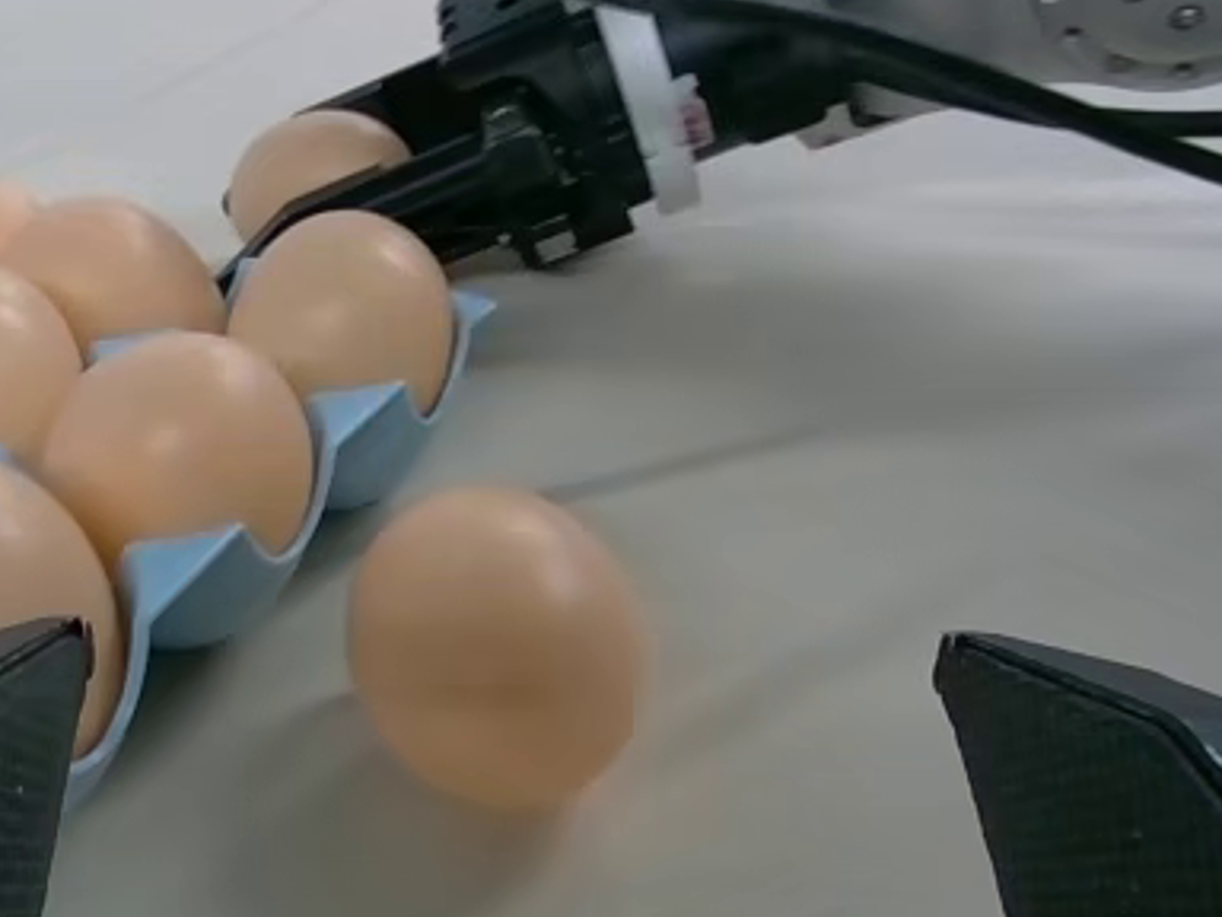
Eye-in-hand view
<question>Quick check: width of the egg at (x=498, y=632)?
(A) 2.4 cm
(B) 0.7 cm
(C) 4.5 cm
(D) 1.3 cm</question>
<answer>C</answer>
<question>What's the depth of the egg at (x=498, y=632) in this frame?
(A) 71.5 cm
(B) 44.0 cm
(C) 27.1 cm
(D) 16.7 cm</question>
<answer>D</answer>
